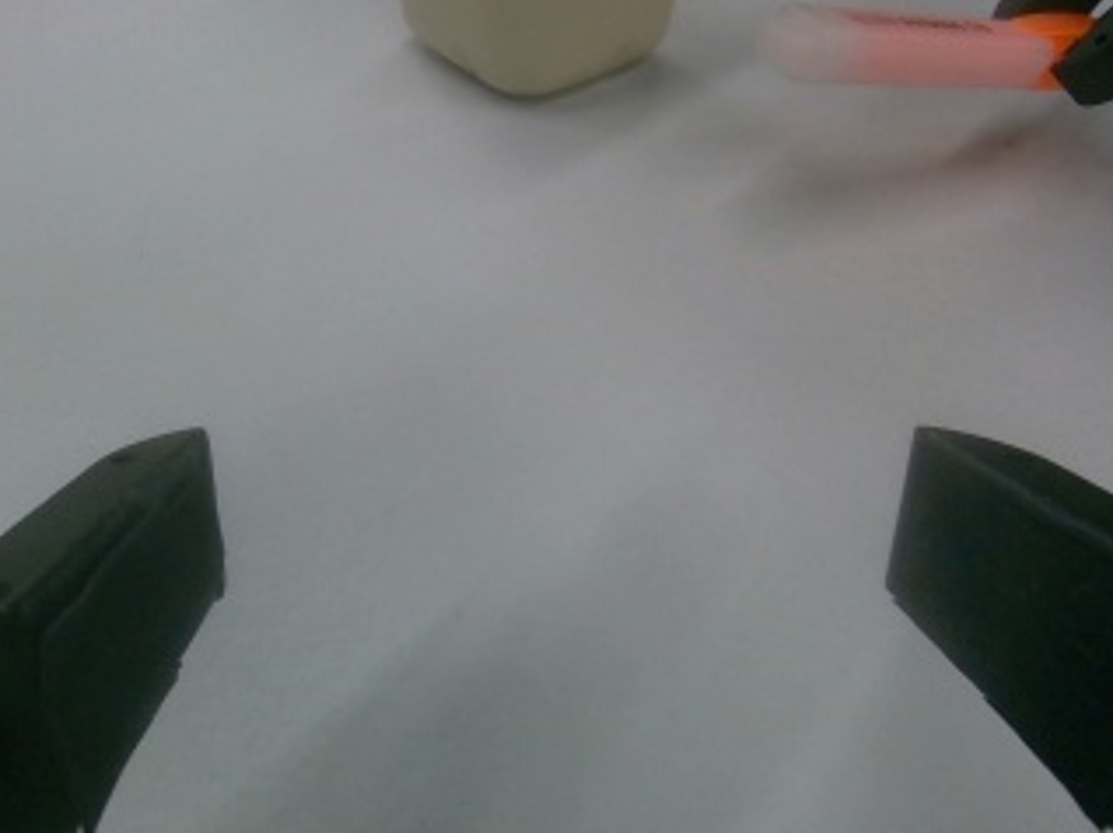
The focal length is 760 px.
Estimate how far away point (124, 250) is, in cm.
21.5
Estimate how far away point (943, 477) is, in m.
0.084
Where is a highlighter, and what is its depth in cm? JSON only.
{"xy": [831, 43], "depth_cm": 19.1}
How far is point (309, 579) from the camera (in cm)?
15.1
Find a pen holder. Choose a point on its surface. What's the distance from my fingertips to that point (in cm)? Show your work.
Where the fingertips would meet: pixel (545, 463), depth: about 11.4 cm
Pen holder: pixel (533, 40), depth: about 24.4 cm
Forward = object depth - fingertip depth = 24.4 - 11.4 = 13.0 cm
Right of the fingertips: about 0.8 cm
Down from the fingertips: about -12.8 cm
Total distance = sqrt(forward^2 + right^2 + down^2) = sqrt(13.0^2 + 0.8^2 + (-12.8)^2) = 18.3 cm
